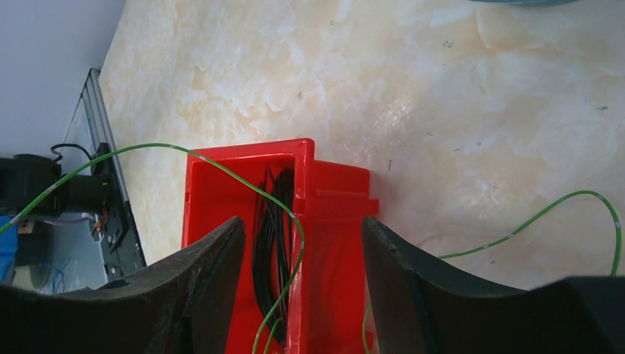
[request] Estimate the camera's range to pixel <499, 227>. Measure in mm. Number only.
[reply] 173
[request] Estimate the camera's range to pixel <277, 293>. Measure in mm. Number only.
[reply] 271
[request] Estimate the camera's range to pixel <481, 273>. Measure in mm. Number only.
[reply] 177
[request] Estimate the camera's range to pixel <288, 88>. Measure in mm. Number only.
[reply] 285
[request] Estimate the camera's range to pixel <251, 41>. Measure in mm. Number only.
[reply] 325
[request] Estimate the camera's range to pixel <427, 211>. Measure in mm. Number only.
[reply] 198
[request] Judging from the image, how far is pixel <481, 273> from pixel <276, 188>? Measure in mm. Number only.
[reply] 156
